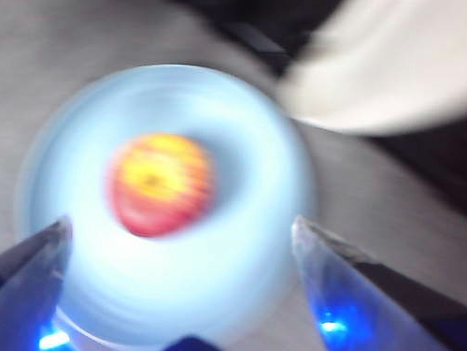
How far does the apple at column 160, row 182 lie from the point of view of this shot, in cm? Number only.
25.1
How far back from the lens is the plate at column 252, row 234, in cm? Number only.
29.7
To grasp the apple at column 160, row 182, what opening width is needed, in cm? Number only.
6.5
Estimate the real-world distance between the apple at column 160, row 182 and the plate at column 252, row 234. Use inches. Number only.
3.5
